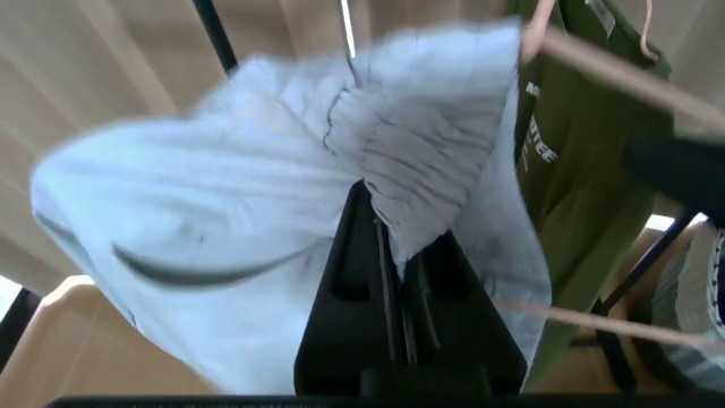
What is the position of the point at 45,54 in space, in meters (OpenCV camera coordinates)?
(-0.584, -0.280, 0.679)

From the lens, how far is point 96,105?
0.78 m

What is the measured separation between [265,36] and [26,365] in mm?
1464

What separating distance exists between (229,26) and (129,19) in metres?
0.17

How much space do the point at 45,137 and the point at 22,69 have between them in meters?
0.19

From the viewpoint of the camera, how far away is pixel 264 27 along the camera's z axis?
26.59 inches

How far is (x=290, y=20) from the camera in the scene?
0.68 m

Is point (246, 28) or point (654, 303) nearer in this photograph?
point (246, 28)

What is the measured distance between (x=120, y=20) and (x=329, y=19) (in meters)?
0.37

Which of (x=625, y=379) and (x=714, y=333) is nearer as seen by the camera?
(x=714, y=333)

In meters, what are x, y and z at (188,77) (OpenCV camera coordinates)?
(-0.350, -0.261, 0.750)

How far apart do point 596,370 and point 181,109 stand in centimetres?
127.5

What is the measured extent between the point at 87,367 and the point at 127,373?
0.523 feet

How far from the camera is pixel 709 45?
2.347 feet

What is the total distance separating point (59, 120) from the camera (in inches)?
31.31

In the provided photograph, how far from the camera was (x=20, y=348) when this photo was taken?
1327 millimetres

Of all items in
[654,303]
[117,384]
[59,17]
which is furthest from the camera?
[117,384]

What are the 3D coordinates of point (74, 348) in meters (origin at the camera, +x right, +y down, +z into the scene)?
(-1.017, 0.514, 1.298)

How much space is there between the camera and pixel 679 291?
0.80 meters

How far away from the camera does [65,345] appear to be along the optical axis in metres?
1.31

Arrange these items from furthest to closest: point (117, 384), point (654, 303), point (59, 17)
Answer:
point (117, 384) → point (654, 303) → point (59, 17)

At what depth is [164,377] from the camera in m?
1.19

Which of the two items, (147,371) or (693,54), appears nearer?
(693,54)
